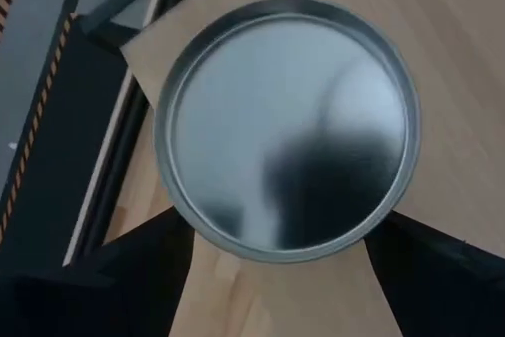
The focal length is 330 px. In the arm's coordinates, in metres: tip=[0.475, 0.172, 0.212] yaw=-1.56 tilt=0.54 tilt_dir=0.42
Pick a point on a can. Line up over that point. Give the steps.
Can: pixel (284, 121)
Spot straight below the gripper: (286, 220)
Error right in the picture ≈ 0.004 m
Error up in the picture ≈ 0.025 m
Picture right, in the arm's axes = (cos(yaw), sin(yaw)) = (cos(-1.56), sin(-1.56)) = (0.011, -1.000)
Picture up, in the arm's axes = (-sin(yaw), cos(yaw)) = (1.000, 0.011)
Move = error right × picture right + error up × picture up = 0.004 × (0.011, -1.000) + 0.025 × (1.000, 0.011) = (0.025, -0.004) m
Target = tip + move = (0.475, 0.172) + (0.025, -0.004) = (0.500, 0.168) m
Distance to move = √(0.025² + (-0.004)²) = 0.025 m
Lined up before moving (within 0.02 m)? 0.025 ≥ 0.02, so no
